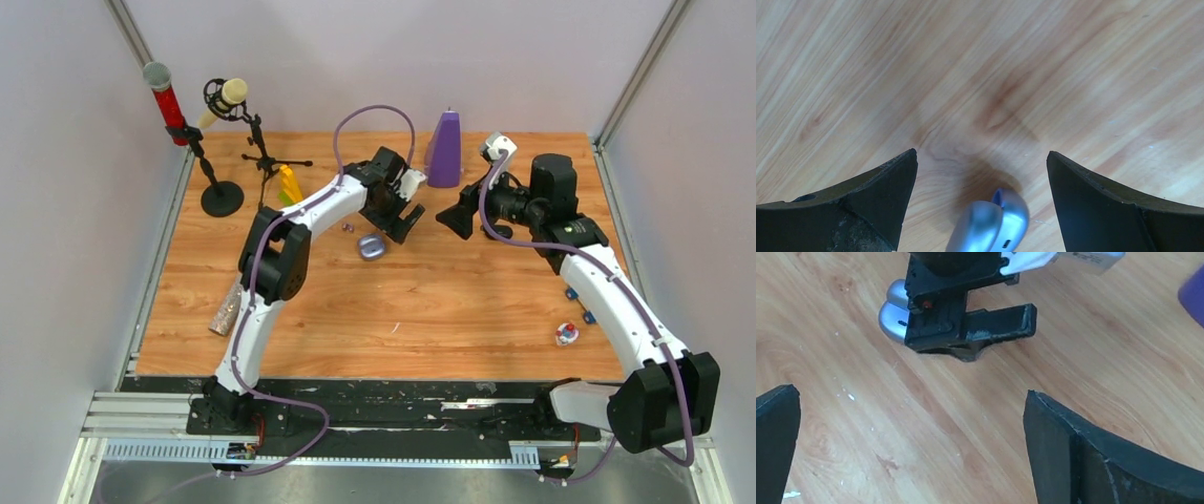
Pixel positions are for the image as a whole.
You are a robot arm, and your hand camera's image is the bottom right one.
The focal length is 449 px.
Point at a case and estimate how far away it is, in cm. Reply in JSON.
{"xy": [895, 306], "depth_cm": 42.4}
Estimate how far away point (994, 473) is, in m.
0.380
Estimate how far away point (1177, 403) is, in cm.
37.7
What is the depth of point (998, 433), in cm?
39.2
